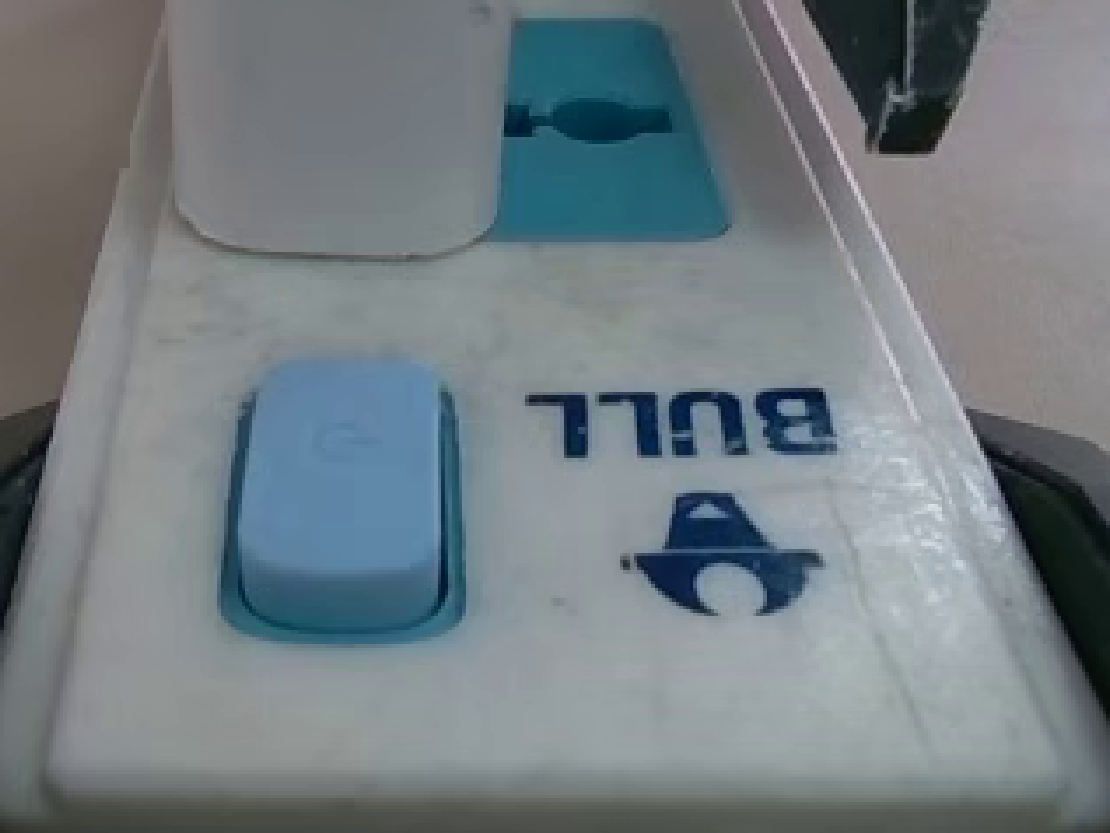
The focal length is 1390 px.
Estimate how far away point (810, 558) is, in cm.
7.6
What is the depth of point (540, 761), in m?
0.066
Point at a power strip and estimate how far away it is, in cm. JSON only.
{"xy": [551, 579], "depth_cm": 7.5}
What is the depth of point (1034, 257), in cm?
15.2
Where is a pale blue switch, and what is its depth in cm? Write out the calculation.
Pixel: (344, 498)
Edges: (236, 497), (446, 497)
Apparent span = 446 - 236 = 210 px
Actual span ≈ 1.1 cm
Depth = focal length · actual span / apparent span = 1390 · 1.1 / 210 = 7.3 cm
